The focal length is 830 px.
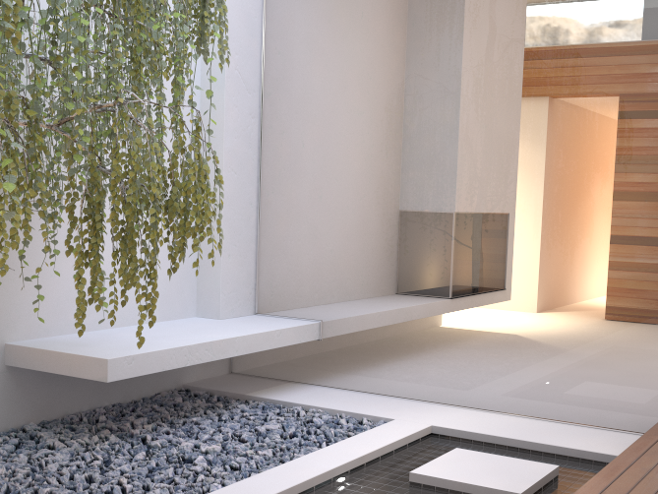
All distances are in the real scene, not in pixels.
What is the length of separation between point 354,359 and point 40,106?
8.12 ft

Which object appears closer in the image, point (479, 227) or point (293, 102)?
point (479, 227)

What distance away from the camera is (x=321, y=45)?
4914 millimetres

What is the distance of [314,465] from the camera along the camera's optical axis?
3467mm

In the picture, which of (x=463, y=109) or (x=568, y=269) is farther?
(x=463, y=109)

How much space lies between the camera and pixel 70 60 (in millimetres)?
2711

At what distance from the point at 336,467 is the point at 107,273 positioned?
6.04 ft

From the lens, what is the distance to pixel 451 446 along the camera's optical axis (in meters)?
3.86

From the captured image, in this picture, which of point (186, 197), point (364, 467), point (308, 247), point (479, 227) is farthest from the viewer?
point (308, 247)

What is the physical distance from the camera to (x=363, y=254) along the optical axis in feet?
15.6

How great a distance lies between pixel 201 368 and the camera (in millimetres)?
5195

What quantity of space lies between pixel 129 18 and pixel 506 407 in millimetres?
2554

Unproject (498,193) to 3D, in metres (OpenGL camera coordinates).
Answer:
(0.87, 0.28, -4.25)

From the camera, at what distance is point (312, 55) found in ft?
16.2

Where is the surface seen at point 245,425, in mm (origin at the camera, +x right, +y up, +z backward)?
(-383, -881, -4208)

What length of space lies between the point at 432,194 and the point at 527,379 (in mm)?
1130

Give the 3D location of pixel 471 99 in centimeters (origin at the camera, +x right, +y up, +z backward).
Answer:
(73, 77, -433)

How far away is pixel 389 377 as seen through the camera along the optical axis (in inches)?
184

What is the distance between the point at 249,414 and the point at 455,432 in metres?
1.10

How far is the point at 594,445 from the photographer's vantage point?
365 centimetres

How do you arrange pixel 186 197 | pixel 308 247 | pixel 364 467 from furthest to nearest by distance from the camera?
pixel 308 247, pixel 364 467, pixel 186 197

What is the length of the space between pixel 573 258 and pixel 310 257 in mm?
1648

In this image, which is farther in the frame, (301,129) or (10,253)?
(301,129)
